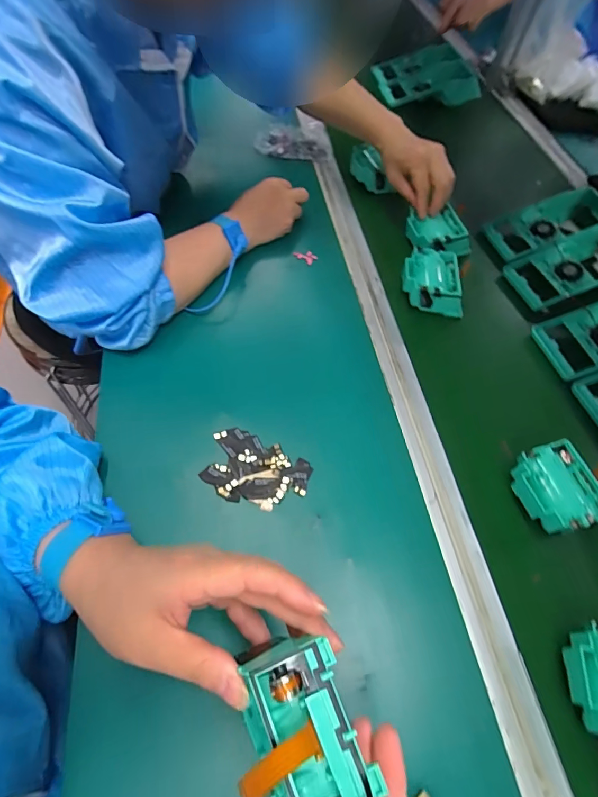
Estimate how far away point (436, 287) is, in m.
0.490
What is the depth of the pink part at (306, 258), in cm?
53.8
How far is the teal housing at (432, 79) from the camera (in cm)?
84.5
